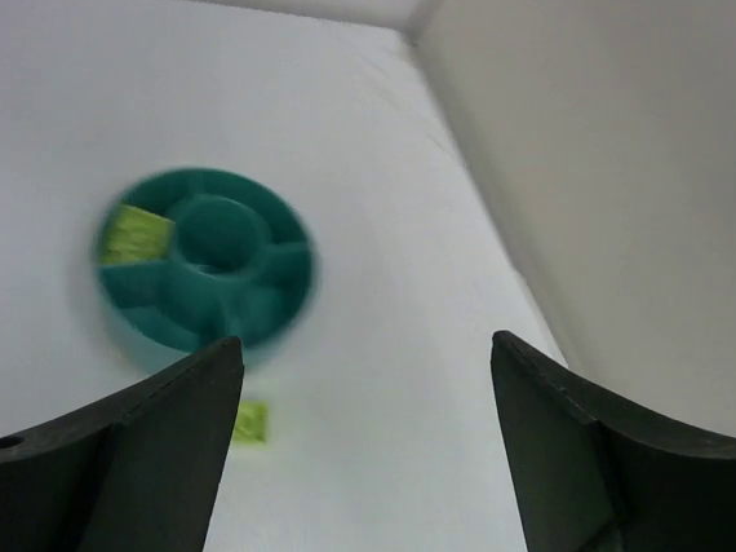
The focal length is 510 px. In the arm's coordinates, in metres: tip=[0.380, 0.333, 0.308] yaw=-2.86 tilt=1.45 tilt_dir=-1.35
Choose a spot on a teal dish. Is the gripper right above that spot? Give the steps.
Teal dish: pixel (229, 281)
Where the gripper would land: (213, 496)
Offset right in the image: about -0.025 m (measured parallel to the ground, though from here the point appears right of the landing spot)
Offset up in the image: about 0.124 m
Image right, in the arm's axes = (cos(yaw), sin(yaw)) = (cos(-2.86), sin(-2.86)) = (-0.961, -0.278)
Image up, in the arm's axes = (-sin(yaw), cos(yaw)) = (0.278, -0.961)
Move = offset right * image right + offset up * image up = -0.025 * (-0.961, -0.278) + 0.124 * (0.278, -0.961) = (0.058, -0.112) m
New position = tip + move = (0.380, 0.333) + (0.058, -0.112) = (0.438, 0.221) m
Length of the move = sqrt(0.058^2 + (-0.112)^2) = 0.126 m
Lined up (within 0.02 m)? 0.126 >= 0.02, so no
